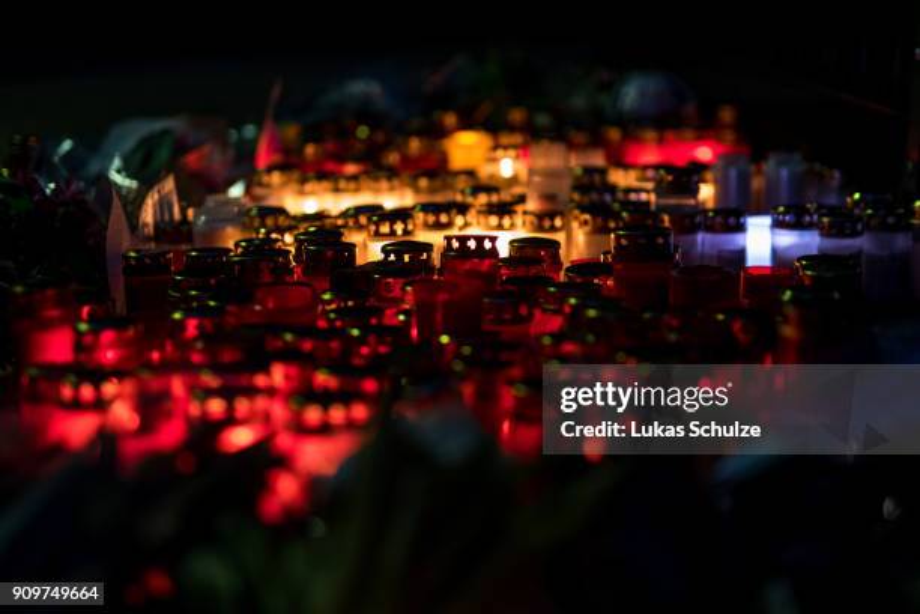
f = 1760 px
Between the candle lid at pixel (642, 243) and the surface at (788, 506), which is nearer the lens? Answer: surface at (788, 506)
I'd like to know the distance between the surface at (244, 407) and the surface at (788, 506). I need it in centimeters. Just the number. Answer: 47.7
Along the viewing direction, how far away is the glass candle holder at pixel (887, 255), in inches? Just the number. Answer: 78.3
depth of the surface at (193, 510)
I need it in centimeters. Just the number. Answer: 142.5
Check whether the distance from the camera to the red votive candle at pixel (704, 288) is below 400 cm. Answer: Yes
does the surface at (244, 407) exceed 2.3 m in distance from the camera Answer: No
